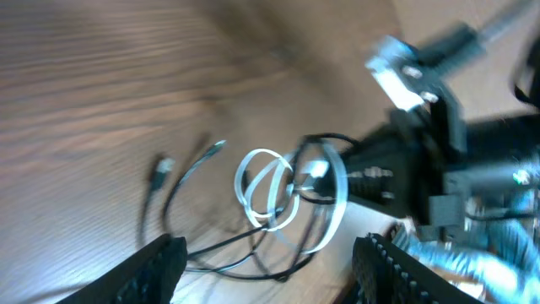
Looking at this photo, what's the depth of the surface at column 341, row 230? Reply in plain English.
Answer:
In this image, the depth of the surface at column 341, row 230 is roughly 49.9 cm.
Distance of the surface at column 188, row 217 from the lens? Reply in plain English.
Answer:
The z-distance from the camera to the surface at column 188, row 217 is 31.7 cm.
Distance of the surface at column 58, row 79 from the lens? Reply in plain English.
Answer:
Seen from the camera, the surface at column 58, row 79 lies at a depth of 25.1 cm.
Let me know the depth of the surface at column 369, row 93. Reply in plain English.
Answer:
The distance from the camera to the surface at column 369, row 93 is 61.9 cm.
